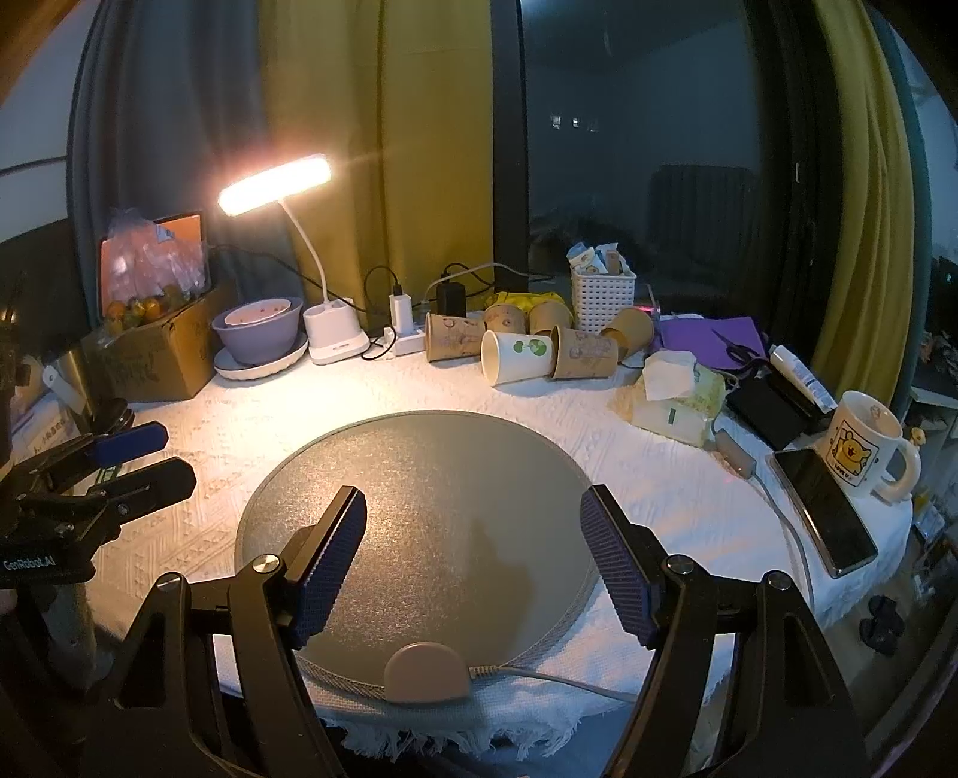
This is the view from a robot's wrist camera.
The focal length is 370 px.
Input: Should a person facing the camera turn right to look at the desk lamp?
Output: yes
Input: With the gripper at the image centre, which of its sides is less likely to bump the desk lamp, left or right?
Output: right
